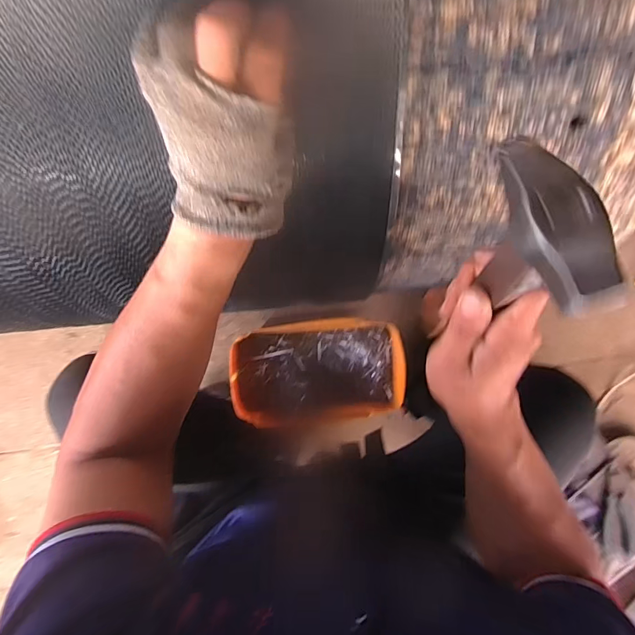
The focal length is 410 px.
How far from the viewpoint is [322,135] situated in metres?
0.319

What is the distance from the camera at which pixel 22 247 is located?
0.357 metres

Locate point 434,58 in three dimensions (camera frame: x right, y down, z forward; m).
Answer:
(0.084, -0.185, 0.297)

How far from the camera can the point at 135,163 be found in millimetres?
318

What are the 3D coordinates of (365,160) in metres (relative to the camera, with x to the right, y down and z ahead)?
(0.039, -0.127, 0.335)

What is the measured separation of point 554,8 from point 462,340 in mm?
239

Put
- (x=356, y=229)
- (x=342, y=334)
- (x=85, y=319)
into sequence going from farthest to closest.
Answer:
(x=342, y=334) > (x=85, y=319) > (x=356, y=229)

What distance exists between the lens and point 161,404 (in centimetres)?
33.0

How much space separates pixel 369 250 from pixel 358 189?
7.1 centimetres

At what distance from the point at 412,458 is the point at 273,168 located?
44.1 cm

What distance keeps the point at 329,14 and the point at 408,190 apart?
14.2 centimetres

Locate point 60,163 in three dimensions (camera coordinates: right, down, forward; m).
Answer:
(-0.194, -0.116, 0.312)

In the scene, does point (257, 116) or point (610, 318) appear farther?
point (610, 318)

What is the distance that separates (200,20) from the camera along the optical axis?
217 millimetres

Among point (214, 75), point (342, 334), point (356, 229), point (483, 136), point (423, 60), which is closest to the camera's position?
point (214, 75)

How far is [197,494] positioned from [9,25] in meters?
0.499

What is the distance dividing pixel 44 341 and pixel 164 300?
760mm

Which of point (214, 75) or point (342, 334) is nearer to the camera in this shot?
point (214, 75)

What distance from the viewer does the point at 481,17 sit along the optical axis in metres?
0.287

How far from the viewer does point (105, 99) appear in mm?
292

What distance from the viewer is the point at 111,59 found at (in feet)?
0.918

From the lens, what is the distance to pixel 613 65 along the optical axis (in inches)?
12.11

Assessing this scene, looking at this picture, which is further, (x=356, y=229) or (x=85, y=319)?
(x=85, y=319)
